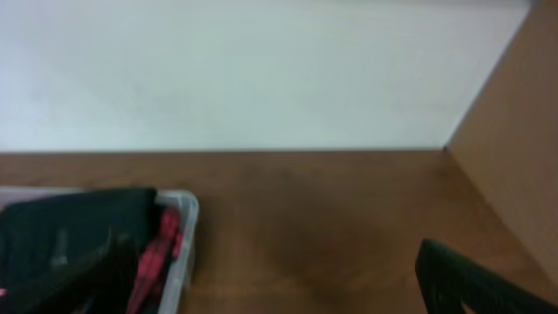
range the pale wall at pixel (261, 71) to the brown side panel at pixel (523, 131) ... 0.532 meters
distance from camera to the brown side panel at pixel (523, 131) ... 0.551 meters
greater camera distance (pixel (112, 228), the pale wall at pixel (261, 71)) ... The pale wall at pixel (261, 71)
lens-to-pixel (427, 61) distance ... 0.583 meters
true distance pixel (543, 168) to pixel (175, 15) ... 0.722 meters
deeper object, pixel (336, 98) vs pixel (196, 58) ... Pixel (336, 98)
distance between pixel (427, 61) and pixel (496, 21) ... 0.133 meters
